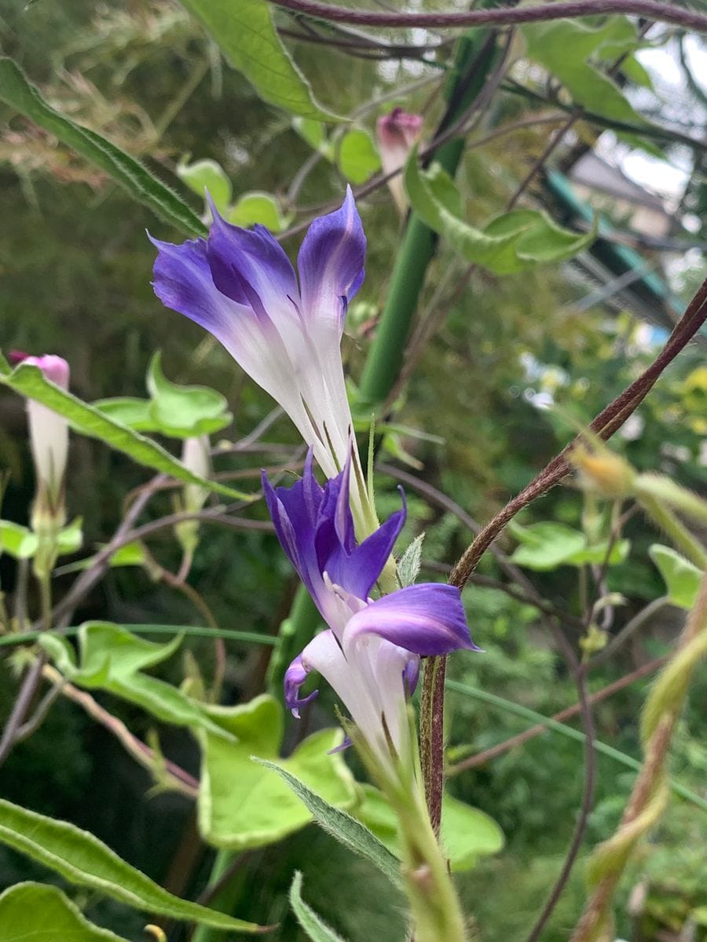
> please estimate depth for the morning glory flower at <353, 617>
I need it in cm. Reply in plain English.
The distance between the lens and the morning glory flower at <353, 617> is 16 centimeters.
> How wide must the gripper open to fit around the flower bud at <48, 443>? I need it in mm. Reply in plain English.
Measured across, the flower bud at <48, 443> comes to 11 millimeters.
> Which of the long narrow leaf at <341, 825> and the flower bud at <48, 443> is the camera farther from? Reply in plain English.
Of the long narrow leaf at <341, 825> and the flower bud at <48, 443>, the more distant from the viewpoint is the flower bud.
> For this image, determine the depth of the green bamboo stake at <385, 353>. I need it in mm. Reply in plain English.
From where the picture was taken, the green bamboo stake at <385, 353> is about 305 millimeters away.
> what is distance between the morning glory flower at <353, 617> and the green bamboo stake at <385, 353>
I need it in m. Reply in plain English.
In the real scene, the morning glory flower at <353, 617> and the green bamboo stake at <385, 353> are separated by 0.16 meters, point to point.
